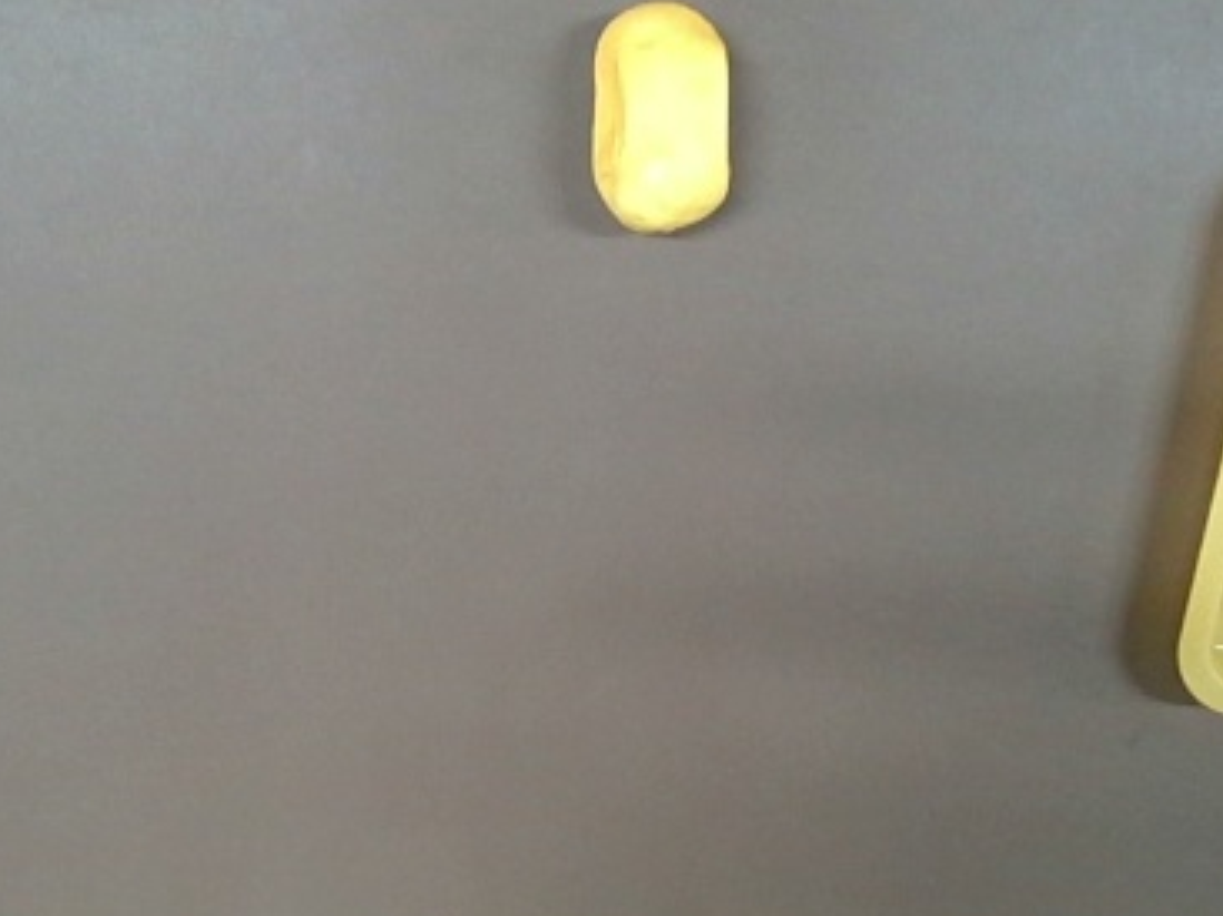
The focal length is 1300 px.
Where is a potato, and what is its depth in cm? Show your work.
Position in the image: (663, 122)
Endpoints: (659, 1), (659, 232)
Size in pixels = 232 − 1 = 231 px
Physical size ≈ 9.1 cm
Distance from the camera = focal length × physical size / size in pixels = 1300 × 9.1 / 231 = 51.2 cm
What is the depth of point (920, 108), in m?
0.560
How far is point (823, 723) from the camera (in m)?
0.634
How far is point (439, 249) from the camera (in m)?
0.583
